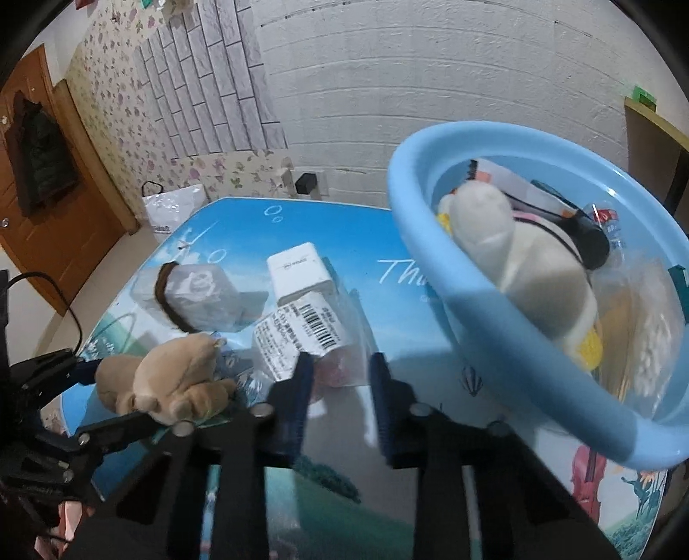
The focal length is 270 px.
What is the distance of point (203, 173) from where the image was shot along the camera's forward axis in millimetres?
905

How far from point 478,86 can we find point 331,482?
0.66 meters

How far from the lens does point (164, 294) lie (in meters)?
0.14

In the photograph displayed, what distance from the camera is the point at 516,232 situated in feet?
0.27

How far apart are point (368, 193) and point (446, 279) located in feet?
2.35

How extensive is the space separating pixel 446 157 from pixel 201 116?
92.3 cm

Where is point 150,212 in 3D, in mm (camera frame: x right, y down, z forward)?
(-869, -360, 939)

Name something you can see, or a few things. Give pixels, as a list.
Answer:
- white soft toy (517, 259)

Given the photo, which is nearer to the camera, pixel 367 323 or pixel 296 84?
pixel 367 323

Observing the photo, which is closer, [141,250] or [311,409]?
[311,409]

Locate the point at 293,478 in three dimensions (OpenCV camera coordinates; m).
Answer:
(-0.025, 0.099, 0.112)

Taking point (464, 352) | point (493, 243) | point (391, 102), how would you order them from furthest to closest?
point (391, 102)
point (464, 352)
point (493, 243)

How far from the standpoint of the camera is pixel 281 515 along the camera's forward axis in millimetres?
98

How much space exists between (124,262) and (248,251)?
172.8 cm

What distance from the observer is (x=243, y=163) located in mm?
801

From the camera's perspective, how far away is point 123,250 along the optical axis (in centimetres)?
140.8

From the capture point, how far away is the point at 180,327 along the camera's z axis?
0.556 ft

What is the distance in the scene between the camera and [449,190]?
0.15 meters
